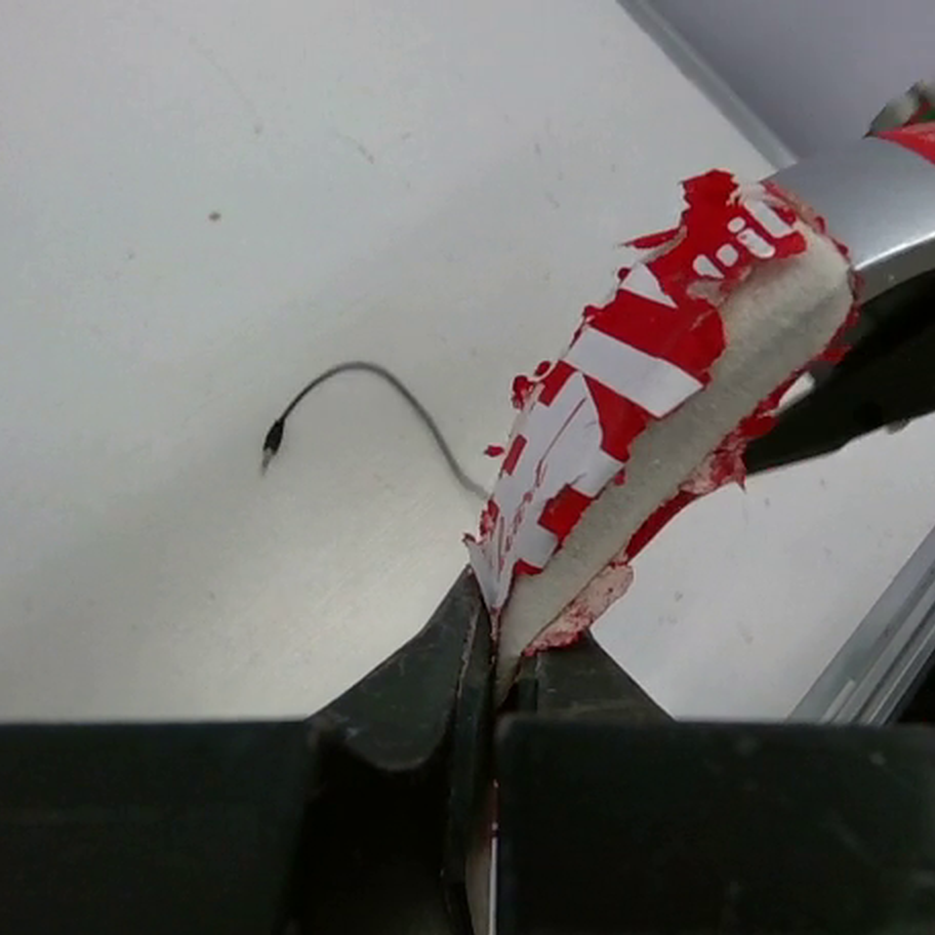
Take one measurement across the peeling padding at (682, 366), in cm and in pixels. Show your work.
Physical size ~ 6.1 cm
Edge pixels: (486, 600), (811, 214)
Size in the image = sqrt((811 - 486)**2 + (600 - 214)**2) = 505 px
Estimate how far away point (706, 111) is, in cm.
65.1
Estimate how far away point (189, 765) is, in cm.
3.4
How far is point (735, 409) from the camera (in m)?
0.087
